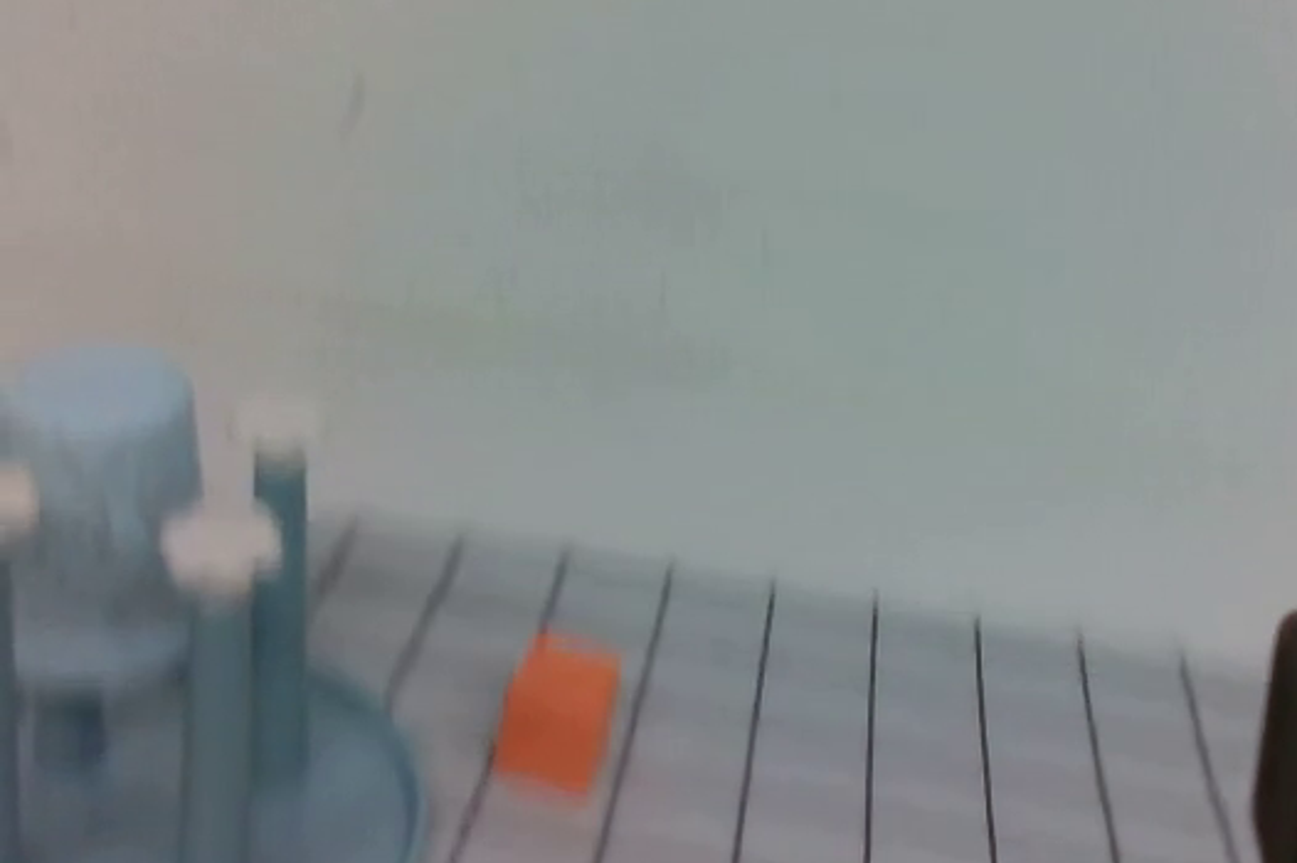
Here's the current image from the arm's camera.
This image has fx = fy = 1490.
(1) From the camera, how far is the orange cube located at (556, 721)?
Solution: Estimated at 54.6 centimetres.
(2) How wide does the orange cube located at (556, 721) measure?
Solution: Roughly 4.0 centimetres.
